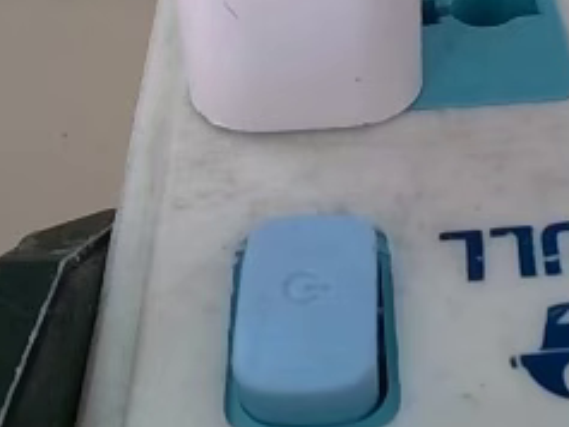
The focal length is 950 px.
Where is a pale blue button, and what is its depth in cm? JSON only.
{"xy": [310, 308], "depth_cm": 7.0}
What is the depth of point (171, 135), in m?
0.090
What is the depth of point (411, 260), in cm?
7.7
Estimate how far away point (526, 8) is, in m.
0.106
